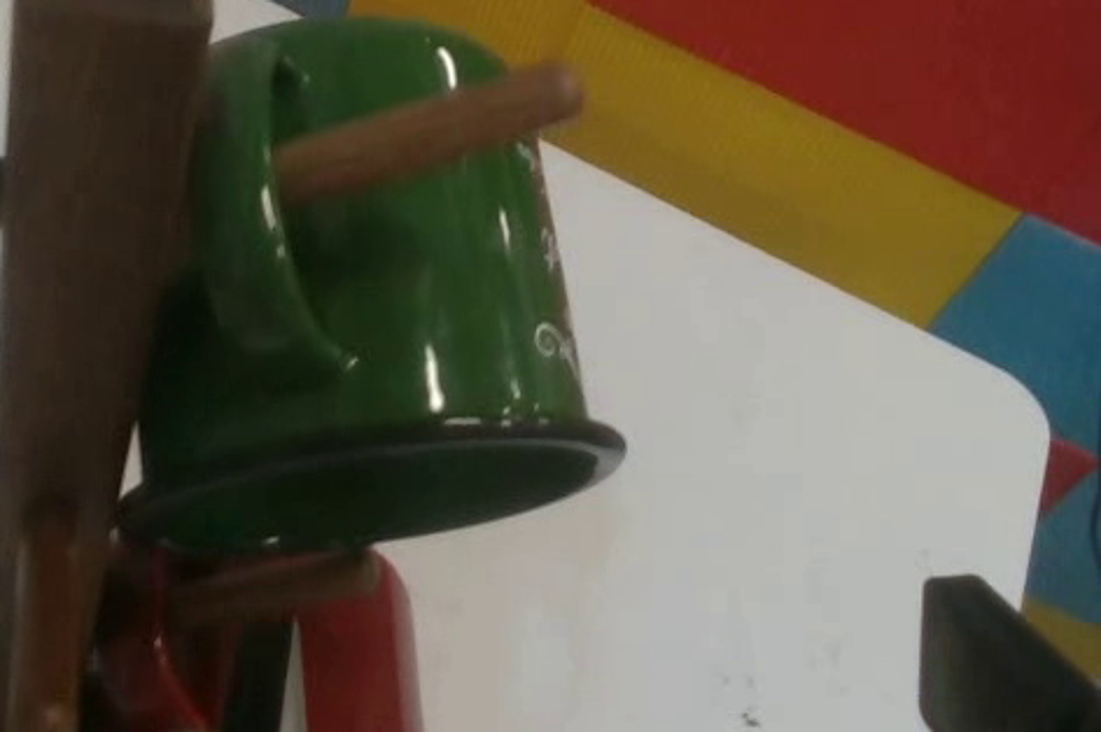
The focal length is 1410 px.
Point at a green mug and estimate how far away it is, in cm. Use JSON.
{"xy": [402, 329], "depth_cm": 22.2}
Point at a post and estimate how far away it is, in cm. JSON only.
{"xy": [89, 236], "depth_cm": 19.6}
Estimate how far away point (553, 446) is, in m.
0.23
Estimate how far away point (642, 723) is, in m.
0.48
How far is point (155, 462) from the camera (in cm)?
23.3
